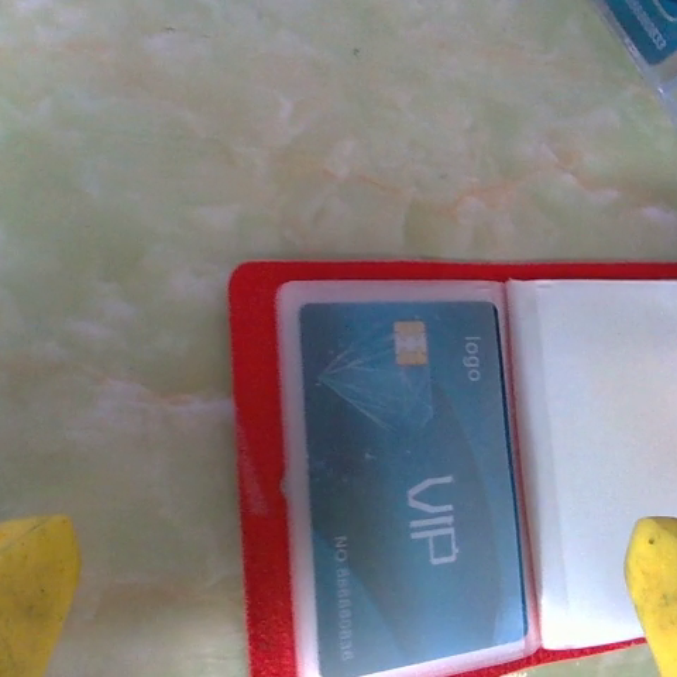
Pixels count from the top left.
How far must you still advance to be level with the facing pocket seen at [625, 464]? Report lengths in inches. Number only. 1.9
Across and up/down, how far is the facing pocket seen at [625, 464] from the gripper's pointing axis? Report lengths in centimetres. right by 7.6, then down by 3.2
